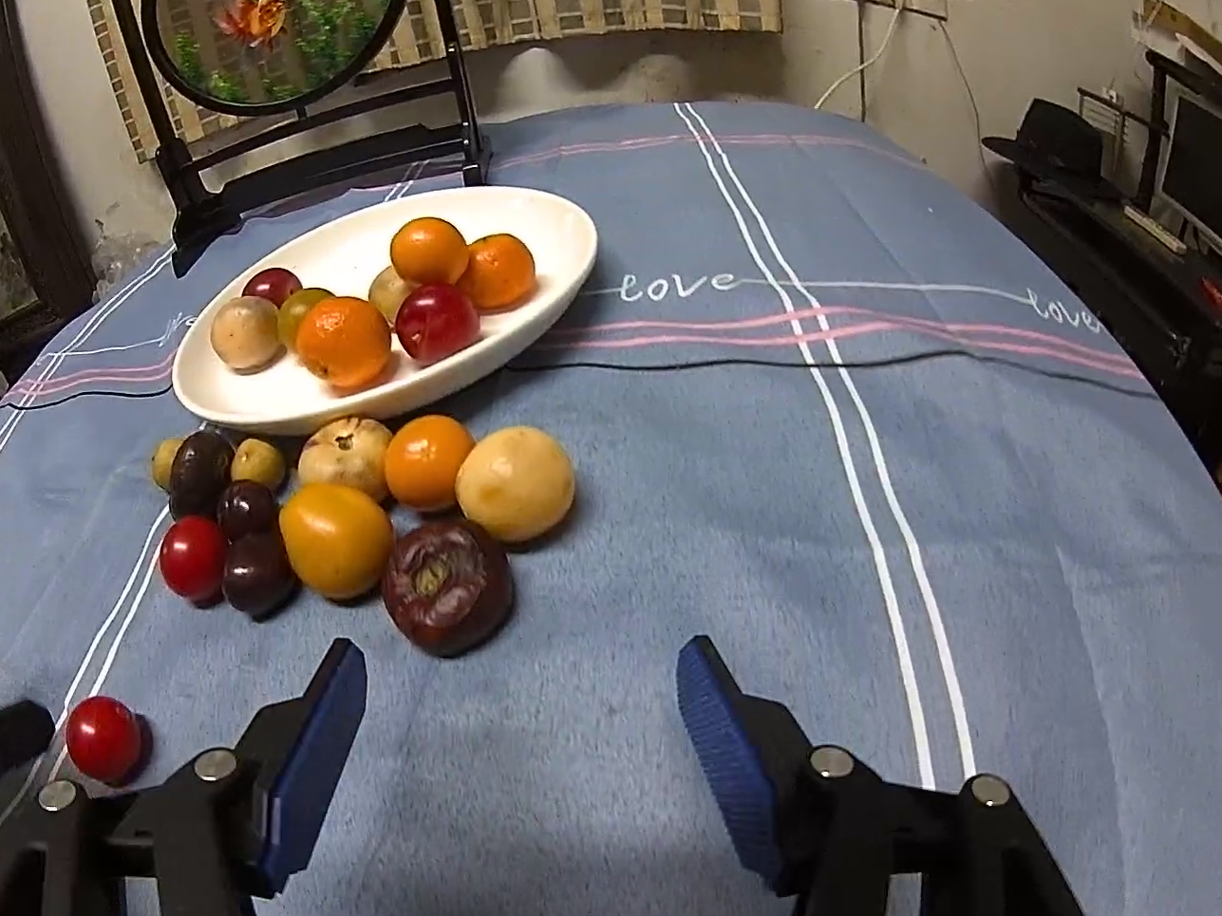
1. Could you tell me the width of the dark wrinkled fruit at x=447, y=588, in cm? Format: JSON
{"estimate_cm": 4.1}
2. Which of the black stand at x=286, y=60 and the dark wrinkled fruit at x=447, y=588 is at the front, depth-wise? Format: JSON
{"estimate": "dark wrinkled fruit"}
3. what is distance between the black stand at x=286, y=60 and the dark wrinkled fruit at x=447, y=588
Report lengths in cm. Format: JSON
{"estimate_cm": 58.4}
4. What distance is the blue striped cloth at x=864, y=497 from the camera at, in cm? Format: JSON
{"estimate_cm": 18.5}
